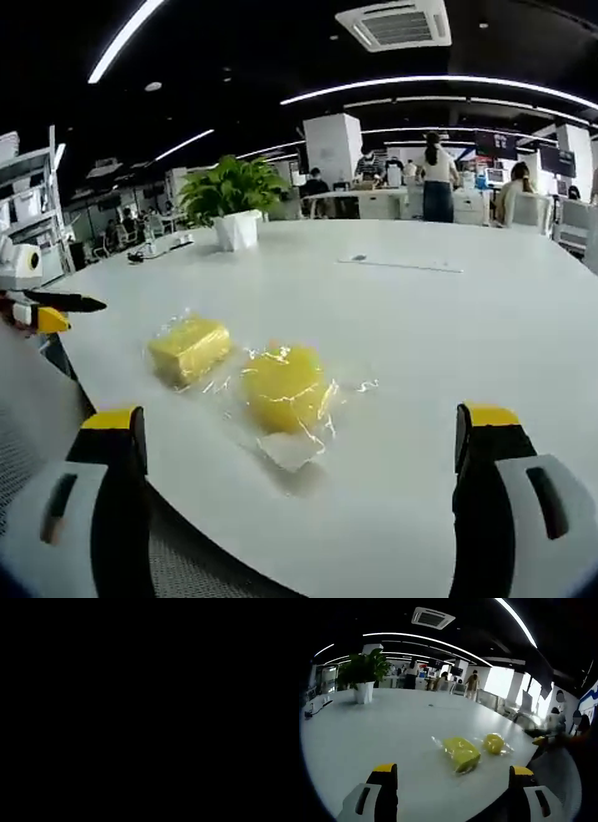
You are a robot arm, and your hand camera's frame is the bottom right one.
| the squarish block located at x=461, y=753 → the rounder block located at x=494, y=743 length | 14.4 cm |
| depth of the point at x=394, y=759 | 19.0 cm |
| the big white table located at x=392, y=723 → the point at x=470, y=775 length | 31.3 cm |
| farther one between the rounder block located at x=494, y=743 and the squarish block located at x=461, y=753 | the rounder block |
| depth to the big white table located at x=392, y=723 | 31.7 cm |
